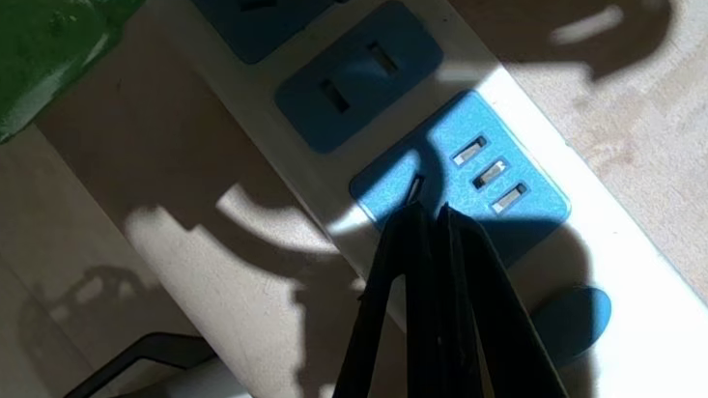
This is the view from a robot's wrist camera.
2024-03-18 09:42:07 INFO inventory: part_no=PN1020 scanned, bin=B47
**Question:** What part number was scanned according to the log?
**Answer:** The scanned part number was PN1020.

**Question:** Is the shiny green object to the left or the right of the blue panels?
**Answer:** Left

**Question:** So which is further, pixel (x=428, y=241) or pixel (x=281, y=69)?
**Answer:** pixel (x=281, y=69)

**Question:** depth of pixel (x=85, y=220) relative to pixel (x=448, y=71), how much more
Report lengths in centimeters.
**Answer:** 86.6

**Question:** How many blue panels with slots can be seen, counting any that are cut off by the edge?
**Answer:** Three

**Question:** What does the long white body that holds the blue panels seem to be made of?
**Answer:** Hard plastic

